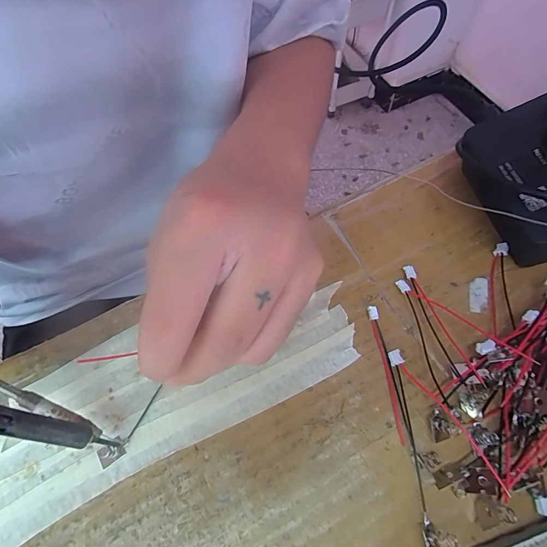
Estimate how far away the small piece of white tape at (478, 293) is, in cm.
17.1
